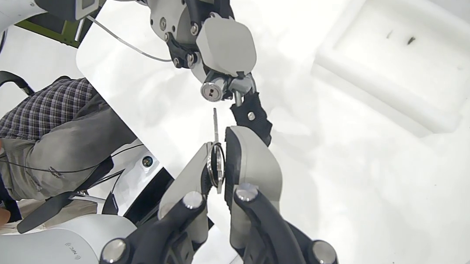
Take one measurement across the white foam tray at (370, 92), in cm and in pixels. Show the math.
Physical span ≈ 17.4 cm
Edges: (381, 102), (437, 6)
Span in pixels = √((437 − 381)² + (102 − 6)²) = 111 px
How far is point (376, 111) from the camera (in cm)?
38.0
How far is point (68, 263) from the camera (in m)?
0.340
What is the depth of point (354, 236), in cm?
39.7
